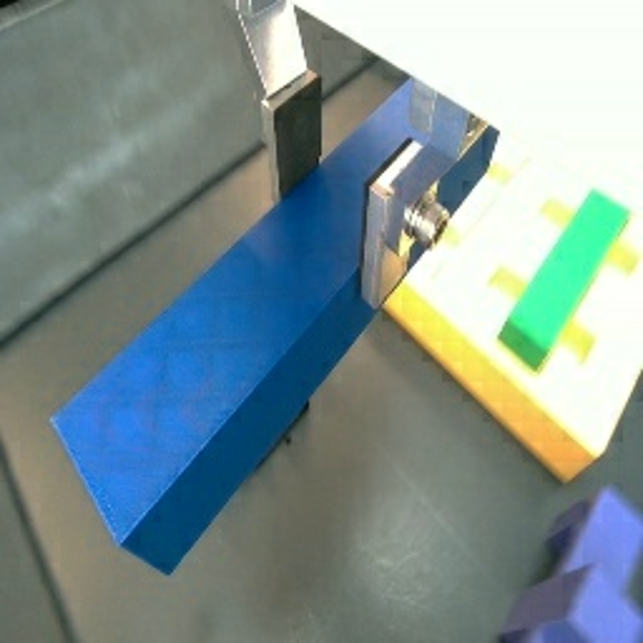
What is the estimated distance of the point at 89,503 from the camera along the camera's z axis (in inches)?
13.26

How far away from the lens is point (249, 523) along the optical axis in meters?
0.33

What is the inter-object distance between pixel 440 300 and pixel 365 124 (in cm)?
22.3

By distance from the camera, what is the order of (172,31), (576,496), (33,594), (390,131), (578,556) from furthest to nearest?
(172,31), (576,496), (33,594), (578,556), (390,131)

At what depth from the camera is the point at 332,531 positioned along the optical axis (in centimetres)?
32.6

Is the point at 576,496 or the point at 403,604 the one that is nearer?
the point at 403,604

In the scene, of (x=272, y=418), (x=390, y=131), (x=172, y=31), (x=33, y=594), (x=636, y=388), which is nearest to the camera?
(x=272, y=418)

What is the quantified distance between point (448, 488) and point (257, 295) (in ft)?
0.91

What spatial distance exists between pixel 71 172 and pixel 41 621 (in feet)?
1.09

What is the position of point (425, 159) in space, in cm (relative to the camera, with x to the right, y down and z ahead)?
(3.2, -3.5, 11.2)

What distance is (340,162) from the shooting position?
0.15 m

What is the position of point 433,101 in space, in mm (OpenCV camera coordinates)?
(33, -46, 108)

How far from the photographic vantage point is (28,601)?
291mm

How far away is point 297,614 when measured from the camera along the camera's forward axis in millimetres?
300

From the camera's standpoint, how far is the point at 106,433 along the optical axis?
0.349 feet

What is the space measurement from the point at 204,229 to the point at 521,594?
0.42 meters

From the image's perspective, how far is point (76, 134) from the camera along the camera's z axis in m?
0.43

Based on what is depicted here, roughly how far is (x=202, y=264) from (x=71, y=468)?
0.20m

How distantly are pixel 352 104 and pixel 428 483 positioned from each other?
1.421 feet

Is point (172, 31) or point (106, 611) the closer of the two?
point (106, 611)

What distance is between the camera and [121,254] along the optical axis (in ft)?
1.52

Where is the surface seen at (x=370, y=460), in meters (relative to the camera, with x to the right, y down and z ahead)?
(0.050, 0.094, 0.352)

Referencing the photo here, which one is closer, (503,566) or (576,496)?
(503,566)
